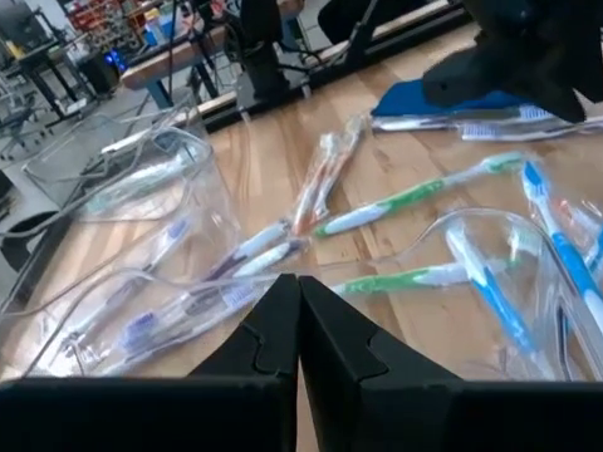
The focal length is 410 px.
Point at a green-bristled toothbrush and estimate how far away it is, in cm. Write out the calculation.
Pixel: (504, 162)
Endpoints: (315, 231), (524, 155)
Apparent size = sqrt((524 - 315)^2 + (231 - 155)^2) = 222 px
Actual size: about 19.3 cm
Depth = focal length * actual size / apparent size = 410 * 19.3 / 222 = 35.6 cm
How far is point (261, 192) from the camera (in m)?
0.492
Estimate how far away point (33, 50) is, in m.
4.974
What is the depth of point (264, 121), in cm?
67.2
